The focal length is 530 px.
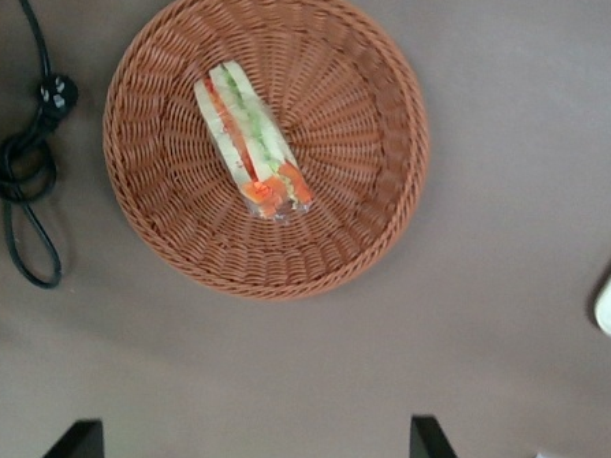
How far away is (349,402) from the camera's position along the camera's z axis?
0.62 metres

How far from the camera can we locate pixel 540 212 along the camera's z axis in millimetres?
540

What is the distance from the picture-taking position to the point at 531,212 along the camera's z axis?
21.27 inches

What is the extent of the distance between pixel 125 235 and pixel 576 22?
19.62 inches

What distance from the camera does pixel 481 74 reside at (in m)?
0.50

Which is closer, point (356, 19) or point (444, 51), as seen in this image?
point (356, 19)

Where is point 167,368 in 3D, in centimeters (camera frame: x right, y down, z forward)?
(-15.7, 15.9, 61.8)

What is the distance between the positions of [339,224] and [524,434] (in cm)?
34.6

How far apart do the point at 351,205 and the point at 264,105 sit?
5.39 inches

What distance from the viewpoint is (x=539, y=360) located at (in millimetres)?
591

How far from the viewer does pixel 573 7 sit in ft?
1.57

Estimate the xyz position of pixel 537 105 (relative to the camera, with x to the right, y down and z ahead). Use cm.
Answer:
(22.9, -12.2, 50.8)

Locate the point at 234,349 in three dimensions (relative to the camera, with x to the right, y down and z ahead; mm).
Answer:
(-80, 135, 607)

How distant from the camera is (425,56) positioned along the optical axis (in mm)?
499

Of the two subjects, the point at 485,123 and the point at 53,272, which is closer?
the point at 485,123

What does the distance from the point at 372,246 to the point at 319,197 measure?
0.07 metres

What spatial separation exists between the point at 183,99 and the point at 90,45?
10.2cm

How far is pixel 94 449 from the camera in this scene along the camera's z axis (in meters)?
0.14

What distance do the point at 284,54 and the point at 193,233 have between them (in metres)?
0.20

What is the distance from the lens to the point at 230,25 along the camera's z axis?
0.48m

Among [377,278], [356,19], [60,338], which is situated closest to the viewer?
[356,19]

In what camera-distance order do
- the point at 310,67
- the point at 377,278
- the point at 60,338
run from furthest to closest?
1. the point at 60,338
2. the point at 377,278
3. the point at 310,67

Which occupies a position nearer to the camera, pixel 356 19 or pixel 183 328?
pixel 356 19
